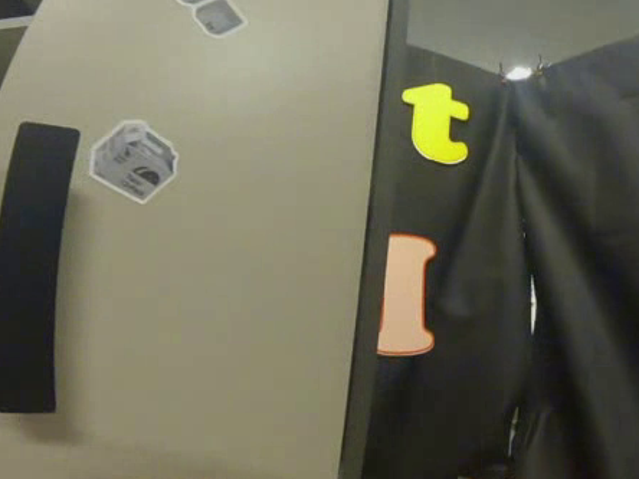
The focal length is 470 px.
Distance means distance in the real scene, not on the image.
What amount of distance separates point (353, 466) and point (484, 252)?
0.926 m

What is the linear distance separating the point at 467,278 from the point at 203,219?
949 mm

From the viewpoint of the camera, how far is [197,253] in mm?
247

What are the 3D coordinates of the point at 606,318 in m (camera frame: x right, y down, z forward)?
(0.615, 0.175, 0.833)

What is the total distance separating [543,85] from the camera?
1.154m

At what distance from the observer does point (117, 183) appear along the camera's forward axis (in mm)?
226

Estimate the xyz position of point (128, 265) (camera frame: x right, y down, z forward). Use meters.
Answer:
(-0.100, 0.013, 0.227)

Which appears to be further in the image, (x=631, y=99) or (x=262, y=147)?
(x=631, y=99)

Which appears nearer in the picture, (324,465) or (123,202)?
(123,202)

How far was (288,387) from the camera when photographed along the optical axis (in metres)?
0.269

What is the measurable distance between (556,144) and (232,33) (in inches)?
41.76

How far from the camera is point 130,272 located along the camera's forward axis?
0.227m

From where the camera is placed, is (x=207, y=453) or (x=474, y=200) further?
(x=474, y=200)

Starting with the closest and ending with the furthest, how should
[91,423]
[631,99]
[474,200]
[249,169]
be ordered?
[91,423], [249,169], [631,99], [474,200]

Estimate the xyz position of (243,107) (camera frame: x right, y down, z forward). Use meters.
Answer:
(-0.046, -0.091, 0.265)

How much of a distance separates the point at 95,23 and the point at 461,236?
3.424 feet

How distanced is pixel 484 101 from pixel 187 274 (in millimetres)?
1280

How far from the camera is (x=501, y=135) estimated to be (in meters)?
1.244

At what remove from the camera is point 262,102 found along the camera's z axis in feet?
0.888

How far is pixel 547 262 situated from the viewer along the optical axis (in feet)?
3.353

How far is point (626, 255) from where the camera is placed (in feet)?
2.670

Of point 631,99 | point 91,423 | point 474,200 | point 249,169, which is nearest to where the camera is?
point 91,423

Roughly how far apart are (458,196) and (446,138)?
0.188 meters
